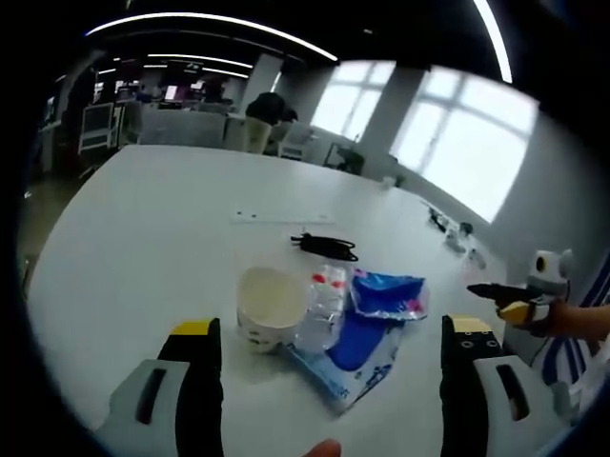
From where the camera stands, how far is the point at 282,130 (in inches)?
103.87

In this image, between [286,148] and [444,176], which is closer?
[444,176]

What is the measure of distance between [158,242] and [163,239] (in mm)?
12

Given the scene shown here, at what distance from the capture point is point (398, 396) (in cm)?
18.9

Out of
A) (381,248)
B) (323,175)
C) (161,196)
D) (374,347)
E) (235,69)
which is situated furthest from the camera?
(235,69)

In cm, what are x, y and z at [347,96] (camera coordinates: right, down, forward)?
(44.8, -269.2, 330.4)

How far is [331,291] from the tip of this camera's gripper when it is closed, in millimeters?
117

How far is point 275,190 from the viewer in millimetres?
593

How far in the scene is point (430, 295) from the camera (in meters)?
0.421

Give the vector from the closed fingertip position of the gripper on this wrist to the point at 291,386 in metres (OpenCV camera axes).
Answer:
(-0.034, 0.114, 0.047)

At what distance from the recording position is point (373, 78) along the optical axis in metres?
2.787

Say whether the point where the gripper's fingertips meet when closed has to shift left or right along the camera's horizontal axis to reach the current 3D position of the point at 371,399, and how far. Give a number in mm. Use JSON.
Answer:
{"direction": "right", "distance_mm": 59}

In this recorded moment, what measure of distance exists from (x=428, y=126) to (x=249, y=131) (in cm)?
234.4

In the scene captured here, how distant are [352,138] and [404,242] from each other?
10.479 feet

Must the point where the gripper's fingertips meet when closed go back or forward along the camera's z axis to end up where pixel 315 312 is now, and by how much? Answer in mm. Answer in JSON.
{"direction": "forward", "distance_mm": 83}

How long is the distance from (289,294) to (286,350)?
0.077m

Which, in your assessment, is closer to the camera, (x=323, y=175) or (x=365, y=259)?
(x=365, y=259)

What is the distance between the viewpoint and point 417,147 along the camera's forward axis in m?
2.370

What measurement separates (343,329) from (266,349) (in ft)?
0.366

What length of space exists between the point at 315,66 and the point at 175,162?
5.344 metres

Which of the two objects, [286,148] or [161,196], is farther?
[286,148]

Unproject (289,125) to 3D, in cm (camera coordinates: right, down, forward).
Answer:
(-50.2, -154.5, 256.0)

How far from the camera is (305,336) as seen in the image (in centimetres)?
20.6

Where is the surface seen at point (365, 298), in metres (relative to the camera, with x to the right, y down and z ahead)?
(0.064, 0.100, 0.300)

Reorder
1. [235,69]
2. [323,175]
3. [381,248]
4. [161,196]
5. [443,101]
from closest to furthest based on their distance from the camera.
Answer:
[161,196]
[381,248]
[323,175]
[443,101]
[235,69]

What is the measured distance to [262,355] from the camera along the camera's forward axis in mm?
192

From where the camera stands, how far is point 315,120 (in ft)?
13.313
